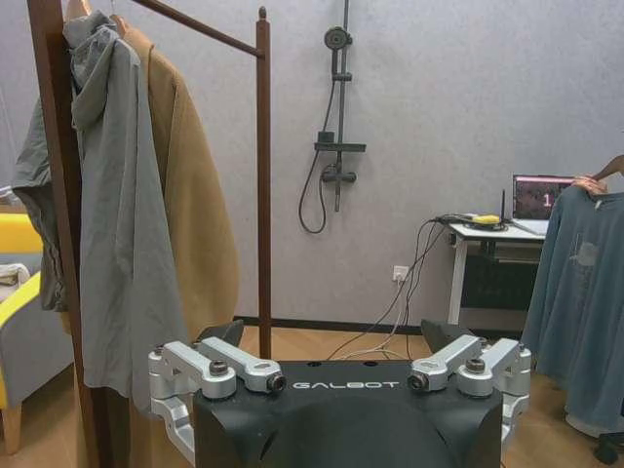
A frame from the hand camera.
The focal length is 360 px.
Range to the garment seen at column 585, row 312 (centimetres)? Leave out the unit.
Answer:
109.4
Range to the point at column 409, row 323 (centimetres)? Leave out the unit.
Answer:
209.8
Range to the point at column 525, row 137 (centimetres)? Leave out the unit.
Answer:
184.0
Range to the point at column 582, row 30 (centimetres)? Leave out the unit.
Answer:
173.1
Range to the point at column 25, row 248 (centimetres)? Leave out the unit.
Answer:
162.2
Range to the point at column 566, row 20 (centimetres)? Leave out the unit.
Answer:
172.4
